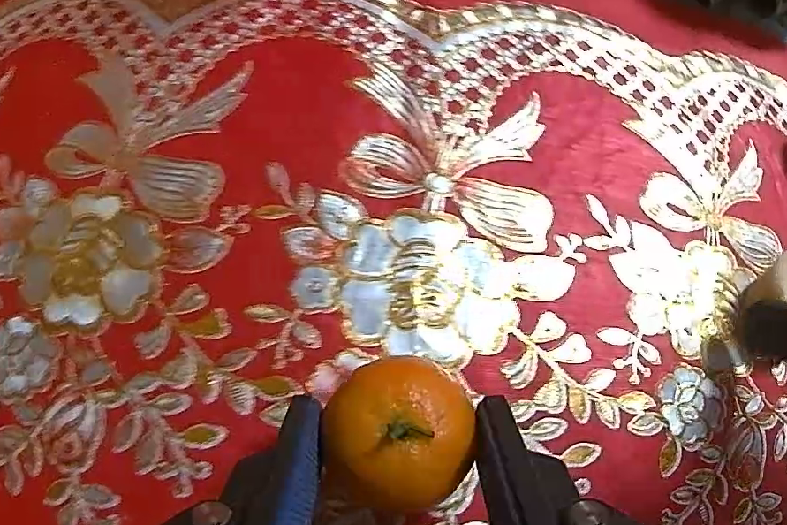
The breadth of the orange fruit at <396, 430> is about 1.2 in.
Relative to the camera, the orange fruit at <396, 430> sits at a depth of 4.1 in.
